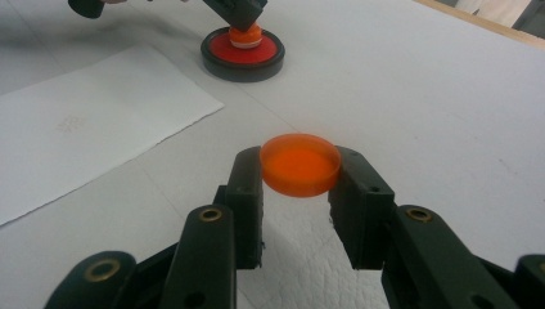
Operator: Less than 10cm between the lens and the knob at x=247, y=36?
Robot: no
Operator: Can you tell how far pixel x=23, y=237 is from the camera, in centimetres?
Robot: 12.8cm
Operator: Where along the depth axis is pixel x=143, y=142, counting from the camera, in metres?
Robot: 0.171m
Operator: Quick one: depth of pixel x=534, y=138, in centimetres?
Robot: 20.1cm
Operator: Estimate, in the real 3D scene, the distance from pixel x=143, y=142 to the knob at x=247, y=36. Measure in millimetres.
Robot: 114mm
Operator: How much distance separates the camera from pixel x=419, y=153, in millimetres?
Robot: 182mm
